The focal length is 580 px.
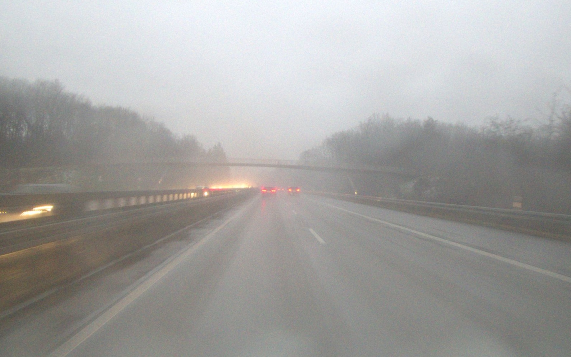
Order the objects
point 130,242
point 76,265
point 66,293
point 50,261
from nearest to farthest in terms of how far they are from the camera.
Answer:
point 66,293, point 76,265, point 50,261, point 130,242

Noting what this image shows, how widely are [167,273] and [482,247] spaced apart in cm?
853

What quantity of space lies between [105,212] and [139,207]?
12.7 ft

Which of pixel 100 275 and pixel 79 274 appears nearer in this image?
pixel 79 274

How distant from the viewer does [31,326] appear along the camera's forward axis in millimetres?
6351

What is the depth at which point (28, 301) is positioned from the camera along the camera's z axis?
23.4 feet

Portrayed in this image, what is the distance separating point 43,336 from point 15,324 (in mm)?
641

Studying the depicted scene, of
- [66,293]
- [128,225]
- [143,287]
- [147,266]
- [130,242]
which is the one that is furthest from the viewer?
[128,225]

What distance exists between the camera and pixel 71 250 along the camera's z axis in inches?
446

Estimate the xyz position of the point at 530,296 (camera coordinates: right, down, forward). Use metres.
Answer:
(3.59, 1.65, 8.47)

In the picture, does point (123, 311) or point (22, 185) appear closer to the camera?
point (123, 311)

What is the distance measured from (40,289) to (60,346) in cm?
228

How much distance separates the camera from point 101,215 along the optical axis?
14.5 meters

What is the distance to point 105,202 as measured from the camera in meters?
14.5

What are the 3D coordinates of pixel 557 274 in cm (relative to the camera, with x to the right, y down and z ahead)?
(512, 172, 1091)

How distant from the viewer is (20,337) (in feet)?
19.4

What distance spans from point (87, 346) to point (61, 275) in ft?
9.33

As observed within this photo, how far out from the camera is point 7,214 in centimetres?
1829

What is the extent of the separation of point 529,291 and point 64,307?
259 inches

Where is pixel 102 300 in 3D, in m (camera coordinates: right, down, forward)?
(-2.51, 1.59, 7.94)

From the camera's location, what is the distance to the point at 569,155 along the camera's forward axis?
5734cm

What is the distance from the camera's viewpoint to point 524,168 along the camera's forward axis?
75.8ft

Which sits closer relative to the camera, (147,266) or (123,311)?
(123,311)
